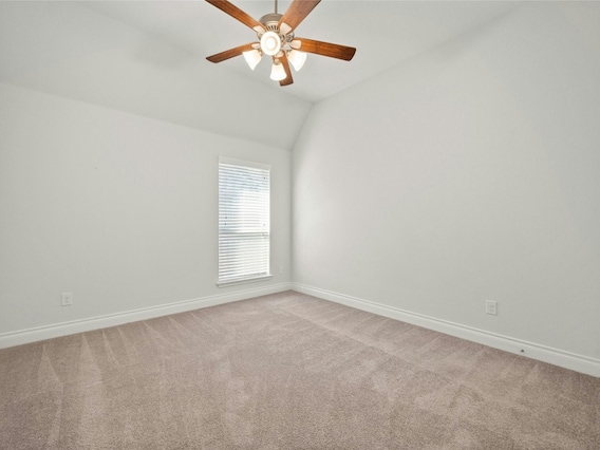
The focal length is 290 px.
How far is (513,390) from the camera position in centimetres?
203

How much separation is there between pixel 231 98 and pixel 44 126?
6.66 feet

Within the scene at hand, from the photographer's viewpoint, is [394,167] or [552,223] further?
[394,167]

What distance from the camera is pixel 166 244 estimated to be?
11.9ft

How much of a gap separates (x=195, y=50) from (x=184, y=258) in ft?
8.07

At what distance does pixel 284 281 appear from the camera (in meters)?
4.93

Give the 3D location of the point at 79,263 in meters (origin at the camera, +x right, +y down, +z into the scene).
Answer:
(-2.33, 0.41, 3.01)

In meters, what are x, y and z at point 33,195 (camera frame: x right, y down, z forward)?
(-2.60, -0.28, 2.76)

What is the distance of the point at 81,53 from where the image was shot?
2.71 m

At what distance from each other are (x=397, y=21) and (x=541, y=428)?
10.7 ft

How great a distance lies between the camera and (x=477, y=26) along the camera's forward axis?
2.80 meters

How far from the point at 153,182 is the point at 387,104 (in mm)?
3027

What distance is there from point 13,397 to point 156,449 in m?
1.24

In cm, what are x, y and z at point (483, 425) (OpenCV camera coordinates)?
(105, 114, 167)

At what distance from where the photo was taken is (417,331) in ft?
10.3

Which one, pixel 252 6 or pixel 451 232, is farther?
pixel 451 232

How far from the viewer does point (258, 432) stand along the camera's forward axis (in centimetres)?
157

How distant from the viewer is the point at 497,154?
2701 millimetres

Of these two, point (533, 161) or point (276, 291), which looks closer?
point (533, 161)

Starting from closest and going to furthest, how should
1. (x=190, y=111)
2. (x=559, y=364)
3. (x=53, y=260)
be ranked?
(x=559, y=364) < (x=53, y=260) < (x=190, y=111)

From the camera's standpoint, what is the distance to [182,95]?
3.48 meters

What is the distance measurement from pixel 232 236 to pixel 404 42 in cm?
318

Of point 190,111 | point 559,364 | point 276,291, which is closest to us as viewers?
point 559,364
